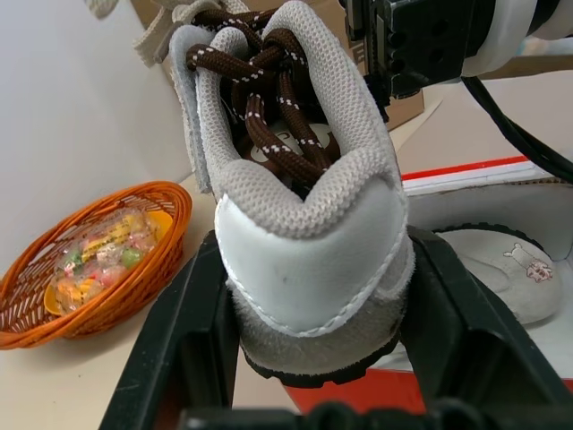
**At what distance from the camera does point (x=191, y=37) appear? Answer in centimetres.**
8.6cm

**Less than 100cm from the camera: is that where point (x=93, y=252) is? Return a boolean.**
true

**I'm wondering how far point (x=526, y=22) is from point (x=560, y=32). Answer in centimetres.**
2.5cm

